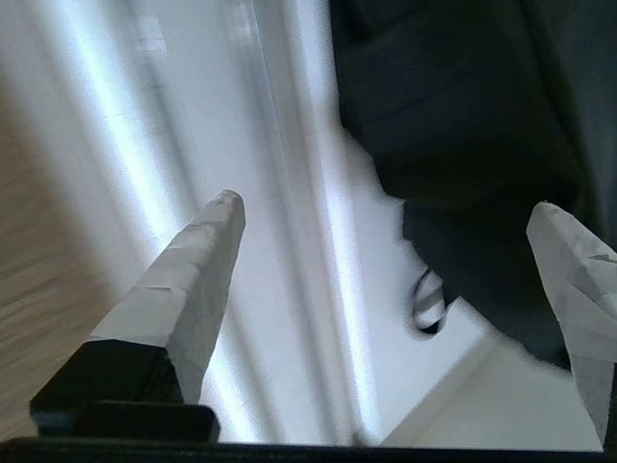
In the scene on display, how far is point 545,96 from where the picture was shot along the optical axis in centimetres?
14.3

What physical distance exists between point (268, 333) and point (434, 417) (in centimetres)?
22.6

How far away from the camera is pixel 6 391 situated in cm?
18.4

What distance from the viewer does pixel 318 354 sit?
0.697 feet

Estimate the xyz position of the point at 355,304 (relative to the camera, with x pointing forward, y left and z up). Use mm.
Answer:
(220, -25, -39)

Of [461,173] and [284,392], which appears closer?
[461,173]

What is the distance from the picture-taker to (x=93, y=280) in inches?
7.78

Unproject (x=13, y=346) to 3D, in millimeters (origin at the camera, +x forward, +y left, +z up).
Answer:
(182, 121, -48)

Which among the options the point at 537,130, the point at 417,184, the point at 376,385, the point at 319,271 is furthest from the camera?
the point at 376,385

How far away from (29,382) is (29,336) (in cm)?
2.2

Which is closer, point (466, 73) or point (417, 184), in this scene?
point (466, 73)

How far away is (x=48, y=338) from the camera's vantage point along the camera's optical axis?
7.43 inches

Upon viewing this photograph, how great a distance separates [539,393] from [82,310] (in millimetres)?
366

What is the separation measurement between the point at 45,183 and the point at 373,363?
0.191 m

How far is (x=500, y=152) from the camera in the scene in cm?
15.6

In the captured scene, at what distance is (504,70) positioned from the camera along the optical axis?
0.474ft

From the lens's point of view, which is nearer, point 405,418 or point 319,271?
point 319,271

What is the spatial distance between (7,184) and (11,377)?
3.21 inches

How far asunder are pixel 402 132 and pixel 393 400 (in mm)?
198

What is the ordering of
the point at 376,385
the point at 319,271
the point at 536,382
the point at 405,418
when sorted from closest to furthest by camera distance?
the point at 319,271
the point at 376,385
the point at 405,418
the point at 536,382

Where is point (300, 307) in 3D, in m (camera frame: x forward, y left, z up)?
(0.197, 0.004, -0.036)

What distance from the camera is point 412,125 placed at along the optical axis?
16.7 cm

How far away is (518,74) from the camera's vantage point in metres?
0.143
